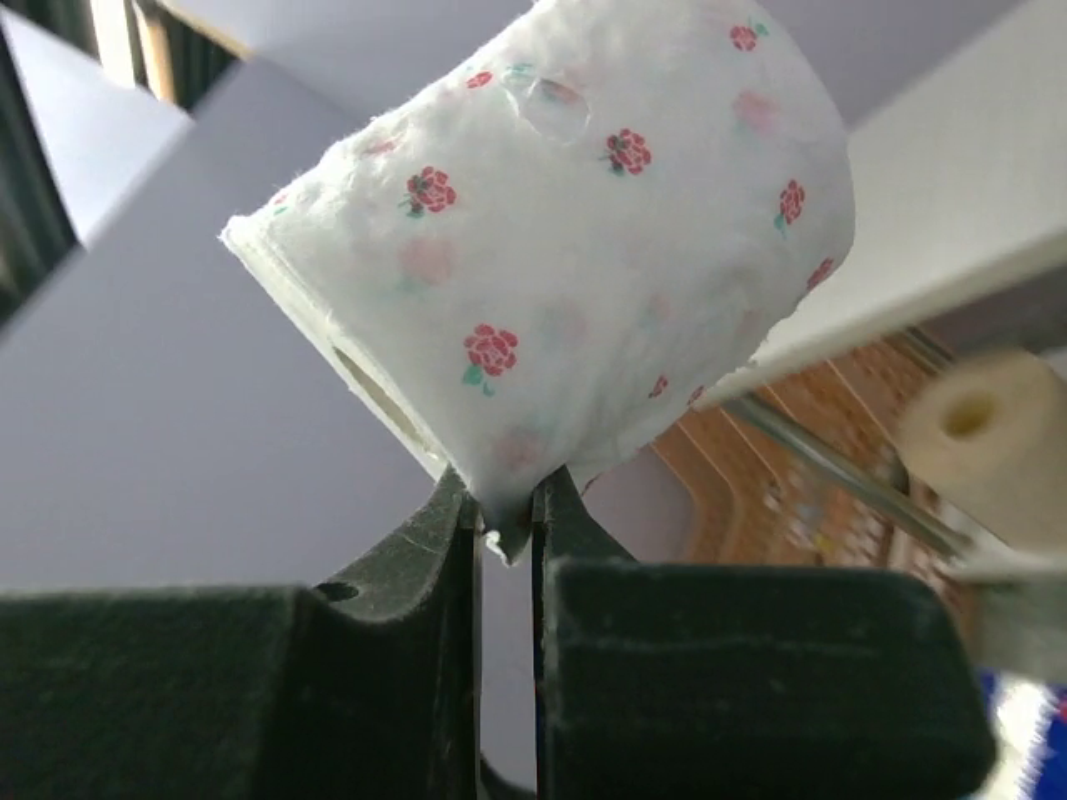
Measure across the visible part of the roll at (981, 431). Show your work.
Actual size ≈ 12.4 cm
Endpoints: (981, 357), (981, 524)
Size in pixels = 524 − 357 = 167 px
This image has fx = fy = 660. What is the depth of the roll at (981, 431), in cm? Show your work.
Distance from the camera = focal length × actual size / size in pixels = 660 × 12.4 / 167 = 49.0 cm
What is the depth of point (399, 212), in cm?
12.2
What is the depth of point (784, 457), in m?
0.839
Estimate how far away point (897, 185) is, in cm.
37.2
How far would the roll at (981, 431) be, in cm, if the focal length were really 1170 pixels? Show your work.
Distance from the camera = focal length × actual size / size in pixels = 1170 × 12.4 / 167 = 86.9 cm
